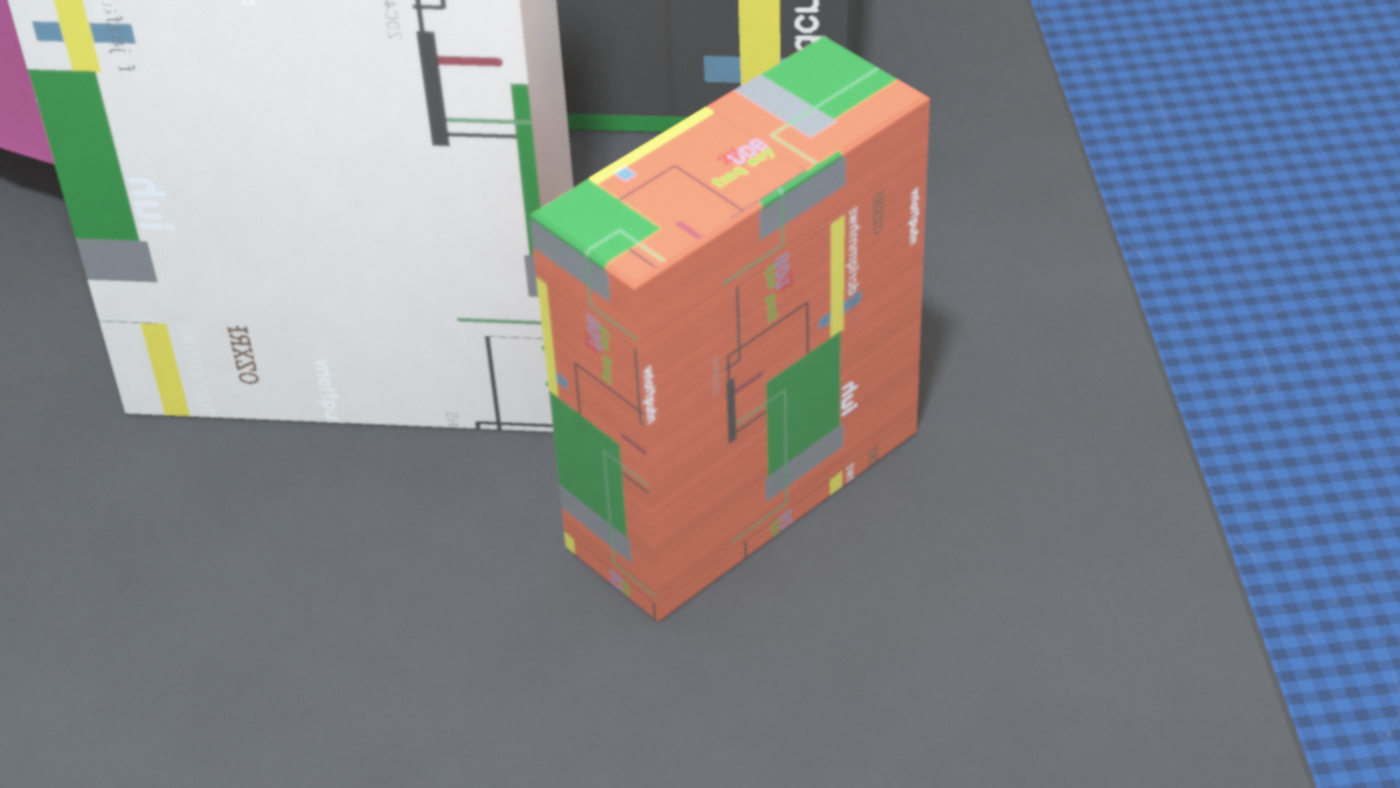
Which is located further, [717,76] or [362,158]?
[717,76]

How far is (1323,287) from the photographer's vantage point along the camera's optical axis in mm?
1611

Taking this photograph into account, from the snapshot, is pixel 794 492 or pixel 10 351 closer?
pixel 794 492

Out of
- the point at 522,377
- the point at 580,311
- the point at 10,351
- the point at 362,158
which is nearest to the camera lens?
the point at 580,311

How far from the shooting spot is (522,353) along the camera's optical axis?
0.50 m

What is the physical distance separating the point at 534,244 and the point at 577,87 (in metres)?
0.15

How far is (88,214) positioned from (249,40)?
60 mm

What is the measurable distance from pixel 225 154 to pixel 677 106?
14.3 cm

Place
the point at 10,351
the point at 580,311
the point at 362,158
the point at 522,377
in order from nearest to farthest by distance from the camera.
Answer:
1. the point at 580,311
2. the point at 362,158
3. the point at 522,377
4. the point at 10,351

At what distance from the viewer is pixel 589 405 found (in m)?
0.45

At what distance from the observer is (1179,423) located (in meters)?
0.51

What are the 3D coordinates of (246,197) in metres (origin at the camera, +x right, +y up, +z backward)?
(-0.089, 0.039, -0.478)

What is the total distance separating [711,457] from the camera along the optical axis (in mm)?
462

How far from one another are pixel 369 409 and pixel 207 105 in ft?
0.27

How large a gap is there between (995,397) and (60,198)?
9.01 inches

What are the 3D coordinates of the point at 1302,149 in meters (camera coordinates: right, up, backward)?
(0.425, 0.172, -1.713)

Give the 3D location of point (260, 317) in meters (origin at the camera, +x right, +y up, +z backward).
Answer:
(-0.091, 0.016, -0.501)

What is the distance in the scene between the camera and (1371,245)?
1.64 m

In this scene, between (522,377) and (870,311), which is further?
(522,377)

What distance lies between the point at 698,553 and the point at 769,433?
28 mm

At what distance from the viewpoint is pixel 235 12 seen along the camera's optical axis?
44.7 cm

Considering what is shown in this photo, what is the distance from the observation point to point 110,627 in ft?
1.59

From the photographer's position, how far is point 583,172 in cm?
58.0
